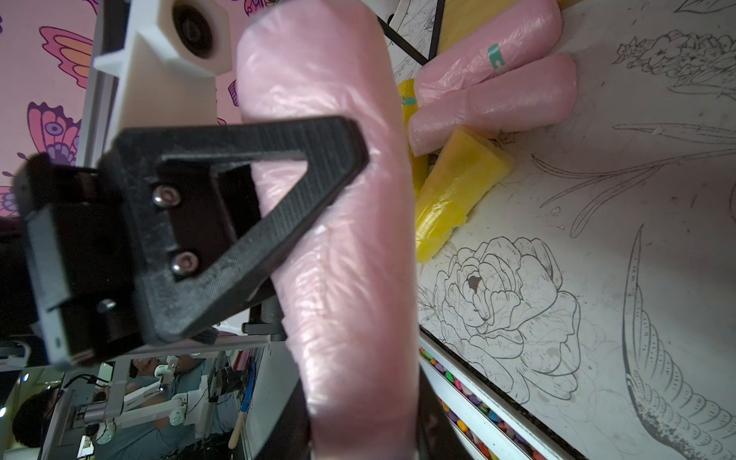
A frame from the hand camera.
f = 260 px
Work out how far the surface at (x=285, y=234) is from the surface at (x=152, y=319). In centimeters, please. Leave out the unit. 5.3
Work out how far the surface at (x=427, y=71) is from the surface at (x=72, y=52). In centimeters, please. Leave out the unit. 55.9
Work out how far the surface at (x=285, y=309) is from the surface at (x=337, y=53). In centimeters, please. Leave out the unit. 7.0
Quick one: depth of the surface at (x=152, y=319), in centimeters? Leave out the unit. 8.2
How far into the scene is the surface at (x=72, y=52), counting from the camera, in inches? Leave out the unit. 16.3
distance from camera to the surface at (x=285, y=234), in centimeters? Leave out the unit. 7.2
